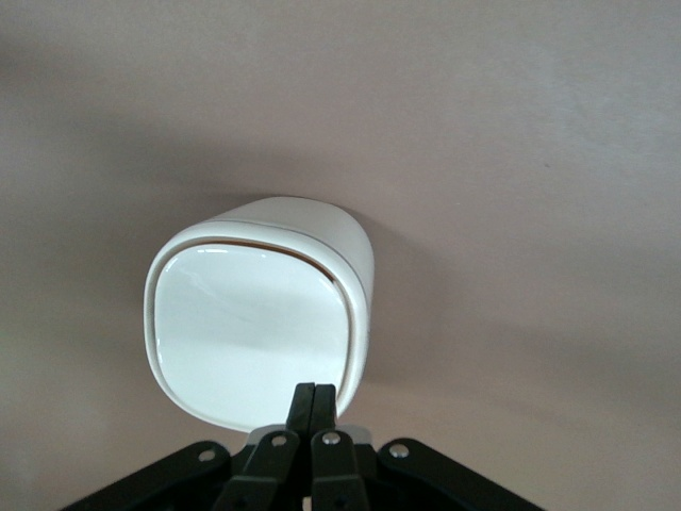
Q: Could you work out the distance between the lid @ (250, 335) and the point at (32, 170)? Give it in millimetres. No need to be exact.
A: 293 mm
Q: distance from camera to the lid @ (250, 335)? Give it in millimetres. No need to be exact.
A: 225 mm
Q: Pick the nearer of the point at (32, 170) and the point at (344, 383).
A: the point at (344, 383)
